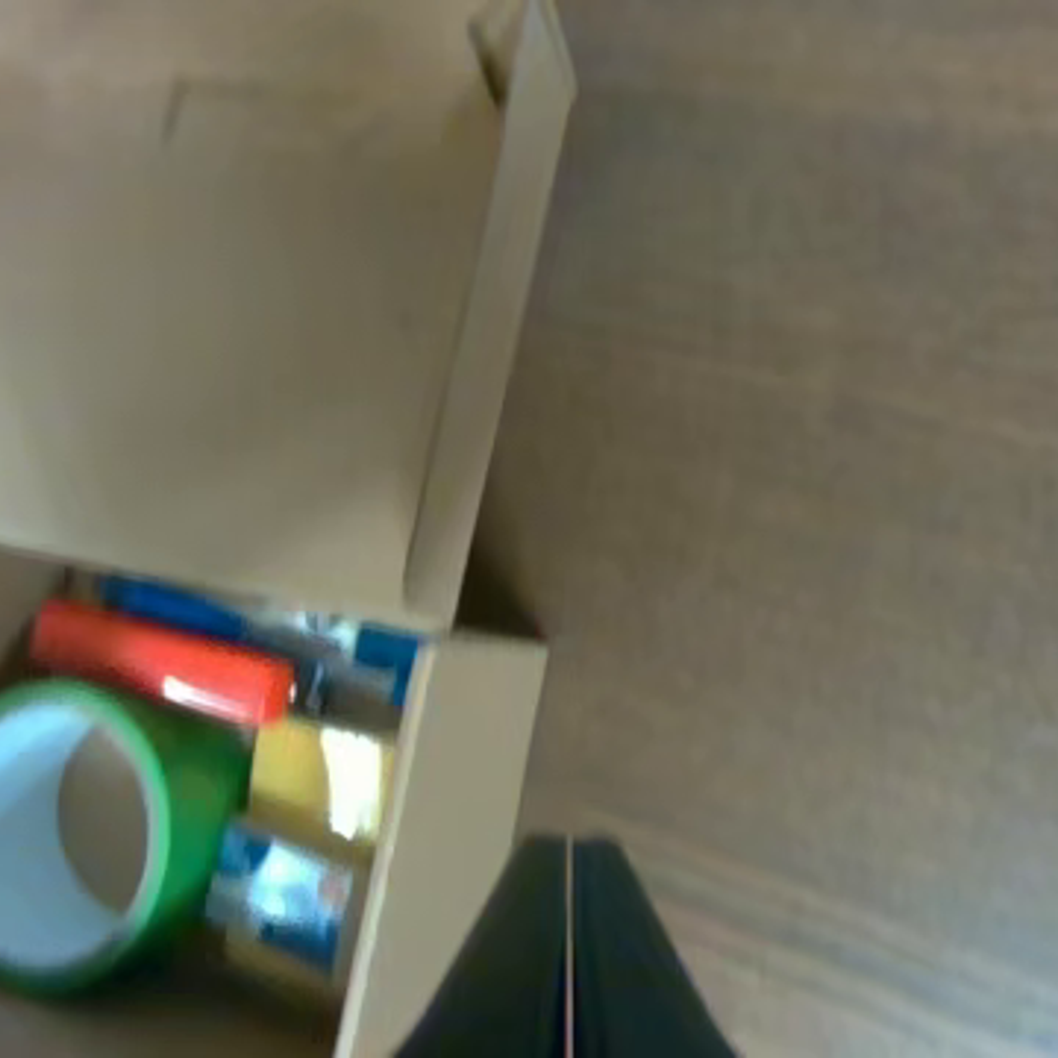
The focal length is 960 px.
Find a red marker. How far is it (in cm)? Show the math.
Location: (201, 674)
Opposite edges: (153, 698), (172, 630)
Size in the image = sqrt((172 - 153)^2 + (698 - 630)^2) = 71 px
True size: about 2.2 cm
Distance = focal length * true size / size in the image = 960 * 2.2 / 71 = 29.7 cm
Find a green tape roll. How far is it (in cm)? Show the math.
Location: (30, 927)
Opposite edges: (22, 989), (119, 697)
Size in the image = sqrt((119 - 22)^2 + (989 - 697)^2) = 308 px
True size: about 9.0 cm
Distance = focal length * true size / size in the image = 960 * 9.0 / 308 = 28.1 cm
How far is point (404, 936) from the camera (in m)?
0.23
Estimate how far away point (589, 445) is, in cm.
31.4
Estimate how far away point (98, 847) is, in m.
0.33
